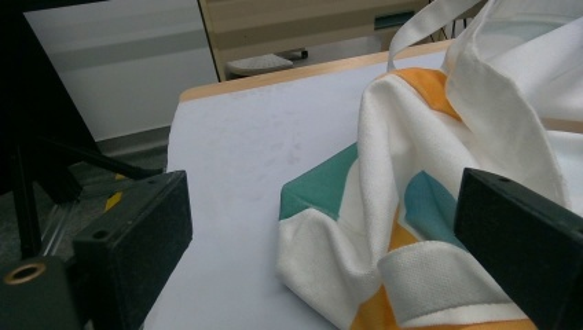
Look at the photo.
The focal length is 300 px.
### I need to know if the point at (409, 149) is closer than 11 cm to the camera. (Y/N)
N.

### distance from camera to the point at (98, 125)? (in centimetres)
139.7 cm.

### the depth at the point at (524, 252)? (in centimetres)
6.9 cm.

